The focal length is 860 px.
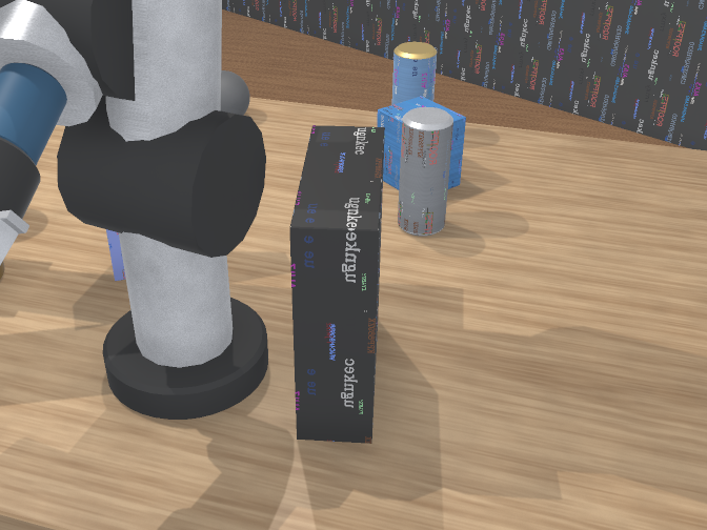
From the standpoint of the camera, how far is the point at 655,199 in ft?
3.378

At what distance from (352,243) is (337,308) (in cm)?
5.7

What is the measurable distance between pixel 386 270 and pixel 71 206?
359 mm

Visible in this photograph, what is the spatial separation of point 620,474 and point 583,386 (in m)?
0.101

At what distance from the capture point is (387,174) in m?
1.047

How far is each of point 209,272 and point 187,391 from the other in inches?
3.92

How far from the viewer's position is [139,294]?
0.681 m

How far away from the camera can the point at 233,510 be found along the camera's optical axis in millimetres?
631

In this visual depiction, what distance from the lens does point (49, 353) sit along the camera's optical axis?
777 mm

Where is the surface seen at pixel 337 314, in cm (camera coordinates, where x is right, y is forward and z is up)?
(-1.2, 62.0, -3.6)

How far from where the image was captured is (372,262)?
59.3 centimetres

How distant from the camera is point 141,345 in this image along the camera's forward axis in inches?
28.16

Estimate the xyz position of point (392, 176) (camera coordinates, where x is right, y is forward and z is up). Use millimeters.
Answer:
(48, 1040, 107)

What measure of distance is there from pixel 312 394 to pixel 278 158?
51.1 cm

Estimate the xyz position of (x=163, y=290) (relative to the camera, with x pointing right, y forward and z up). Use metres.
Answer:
(-0.149, 0.668, -0.020)

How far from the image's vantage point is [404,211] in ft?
3.097

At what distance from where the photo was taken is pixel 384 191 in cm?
103.8
